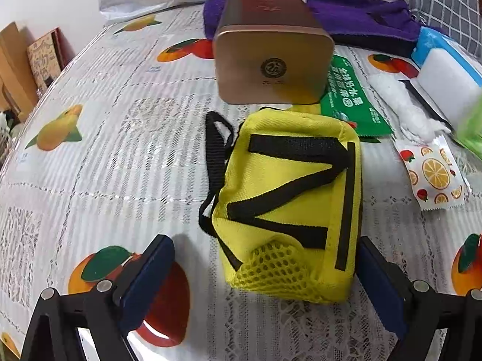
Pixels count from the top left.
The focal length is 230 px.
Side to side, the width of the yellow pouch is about 3.2 in.
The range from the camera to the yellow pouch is 4.2 in.
